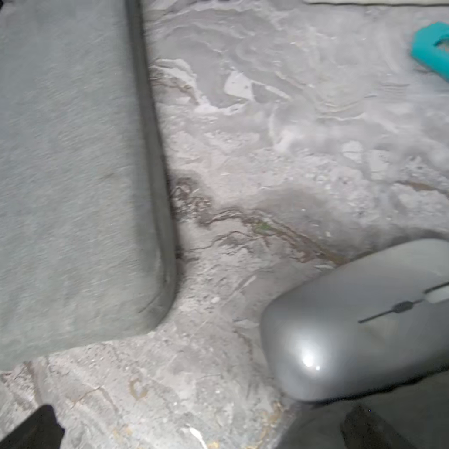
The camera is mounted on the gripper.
<question>Suppose the silver mouse and a cup placed at the exact middle of the image trade positions. Which way does the silver mouse travel, right or left?</question>
<answer>left</answer>
<question>If a pan meant to centre the silver mouse went the wrong way, which edge of the view would the silver mouse drift toward, right or left?</question>
<answer>right</answer>
